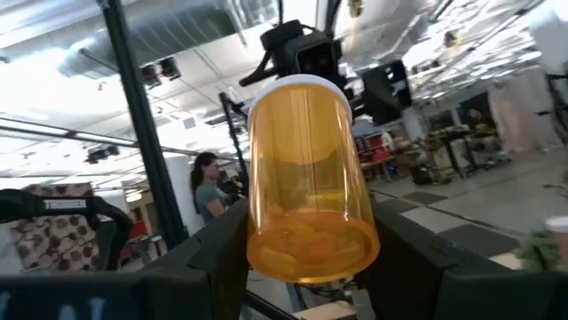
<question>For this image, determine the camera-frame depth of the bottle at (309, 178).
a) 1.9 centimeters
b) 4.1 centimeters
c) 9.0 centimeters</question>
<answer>c</answer>
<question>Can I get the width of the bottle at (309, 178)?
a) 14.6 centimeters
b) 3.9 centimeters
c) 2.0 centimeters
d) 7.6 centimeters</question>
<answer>b</answer>
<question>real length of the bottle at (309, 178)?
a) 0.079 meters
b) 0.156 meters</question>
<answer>a</answer>
